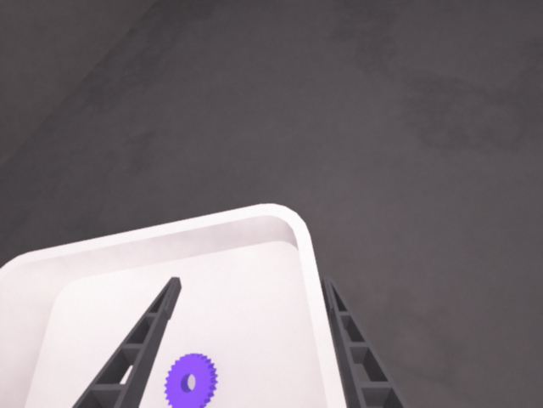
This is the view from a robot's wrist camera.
- Taking 0.2 m as the threshold, is pixel (x=509, y=0) beyond it from the camera? (yes/no)
- yes
- Of pixel (x=230, y=17) and pixel (x=194, y=322), which one is farther from the camera?
- pixel (x=230, y=17)
- Guess how far the tray at (x=211, y=317) is from the lens. Answer in metres.
- around 0.181 m
- Depth estimate for the gear at (x=181, y=379), please. Answer in metres.
- around 0.158 m
- Please report the distance between the lens and pixel (x=399, y=271). Answer in metres.
- around 0.175 m
- Where along the depth axis is pixel (x=127, y=8), counting from the camera? Answer in metres.
- around 0.415 m
